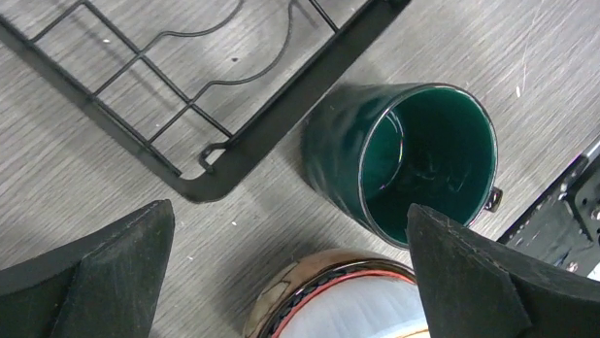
Question: How far to the side of the end effector does the dish rack at pixel (x=194, y=80) lie? I need it in m.
Answer: 0.057 left

Question: Is the gripper going to be short of the dish rack at pixel (x=194, y=80) even after moving 0.076 metres in the direction it points? (yes/no)
Answer: Yes

